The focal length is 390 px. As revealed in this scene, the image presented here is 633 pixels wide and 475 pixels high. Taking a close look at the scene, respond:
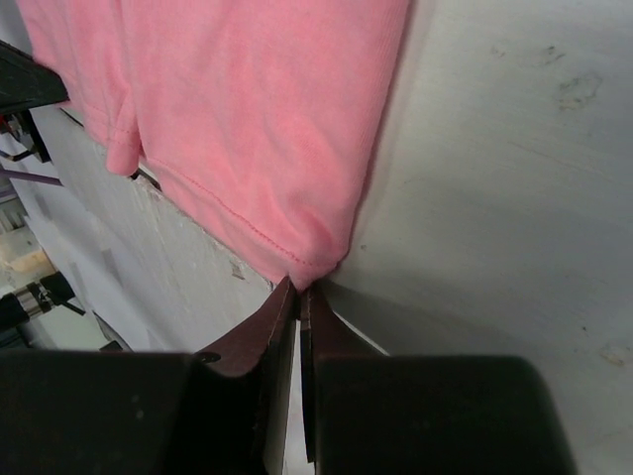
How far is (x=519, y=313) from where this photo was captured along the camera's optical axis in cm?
9.2

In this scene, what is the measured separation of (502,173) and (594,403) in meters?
0.059

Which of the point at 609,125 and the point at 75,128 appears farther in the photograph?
the point at 75,128

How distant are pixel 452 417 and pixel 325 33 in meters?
0.082

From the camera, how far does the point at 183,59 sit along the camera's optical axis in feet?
0.417

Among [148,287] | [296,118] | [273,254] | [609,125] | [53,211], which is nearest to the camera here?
[609,125]

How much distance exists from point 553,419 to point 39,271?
3.221ft

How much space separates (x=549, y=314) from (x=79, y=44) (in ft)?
0.663

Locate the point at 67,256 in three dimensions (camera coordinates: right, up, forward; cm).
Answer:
(-42.2, -3.2, 65.3)

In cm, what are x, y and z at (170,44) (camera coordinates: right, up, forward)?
(-4.8, 6.4, 12.8)

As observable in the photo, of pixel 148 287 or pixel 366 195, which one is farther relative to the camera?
pixel 148 287

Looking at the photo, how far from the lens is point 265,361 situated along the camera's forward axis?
0.240 ft

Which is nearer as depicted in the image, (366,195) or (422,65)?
(422,65)

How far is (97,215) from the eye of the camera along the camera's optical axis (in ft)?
1.113

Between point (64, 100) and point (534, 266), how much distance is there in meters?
0.256

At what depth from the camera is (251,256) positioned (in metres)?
0.150

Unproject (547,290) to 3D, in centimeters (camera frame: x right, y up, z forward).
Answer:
(5.0, -1.2, 8.4)

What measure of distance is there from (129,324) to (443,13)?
22.87 inches

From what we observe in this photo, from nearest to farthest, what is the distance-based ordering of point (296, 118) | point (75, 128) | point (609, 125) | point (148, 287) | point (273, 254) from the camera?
1. point (609, 125)
2. point (296, 118)
3. point (273, 254)
4. point (75, 128)
5. point (148, 287)

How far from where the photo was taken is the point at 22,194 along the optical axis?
0.689m

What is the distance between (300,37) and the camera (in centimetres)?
9.2

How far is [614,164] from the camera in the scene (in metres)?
0.065

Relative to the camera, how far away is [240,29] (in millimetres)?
104
